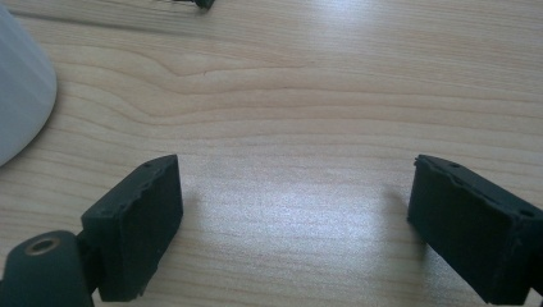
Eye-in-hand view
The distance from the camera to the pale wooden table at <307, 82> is 132 mm.
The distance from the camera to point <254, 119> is 123 mm.
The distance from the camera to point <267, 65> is 138 mm.
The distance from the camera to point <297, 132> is 119 mm.
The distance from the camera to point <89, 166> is 112 mm.
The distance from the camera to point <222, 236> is 99 mm.
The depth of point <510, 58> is 138 mm.
